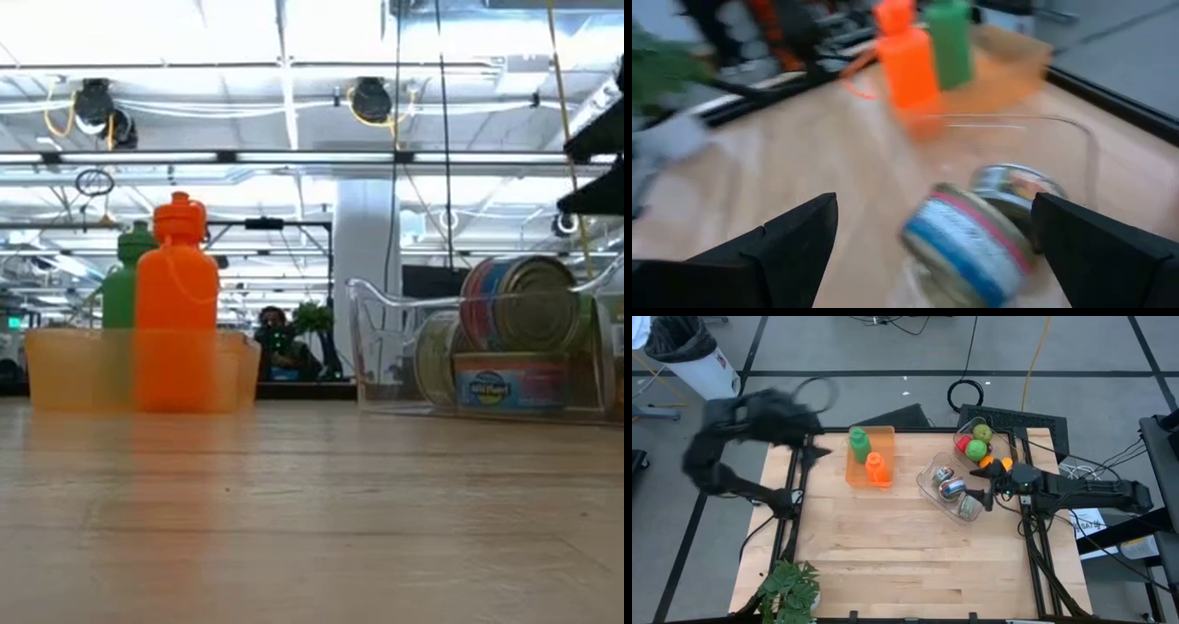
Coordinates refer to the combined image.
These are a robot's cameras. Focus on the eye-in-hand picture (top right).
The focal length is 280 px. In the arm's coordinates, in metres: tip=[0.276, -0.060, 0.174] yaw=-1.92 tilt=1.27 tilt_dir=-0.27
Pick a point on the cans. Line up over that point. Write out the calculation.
Cans: pixel (969, 235)
Spot straight below the gripper: (957, 284)
Offset right in the image ≈ 0.012 m
Offset up in the image ≈ 0.020 m
Image right, in the arm's axes = (cos(yaw), sin(yaw)) = (cos(-1.92), sin(-1.92)) = (-0.342, -0.940)
Image up, in the arm's axes = (-sin(yaw), cos(yaw)) = (0.940, -0.342)
Move = offset right × image right + offset up × image up = 0.012 × (-0.342, -0.940) + 0.020 × (0.940, -0.342) = (0.015, -0.018) m
Target = tip + move = (0.276, -0.060) + (0.015, -0.018) = (0.291, -0.078) m
Distance to move = √(0.015² + (-0.018)²) = 0.023 m
Lined up already (within 0.02 m)? 0.023 ≥ 0.02, so no
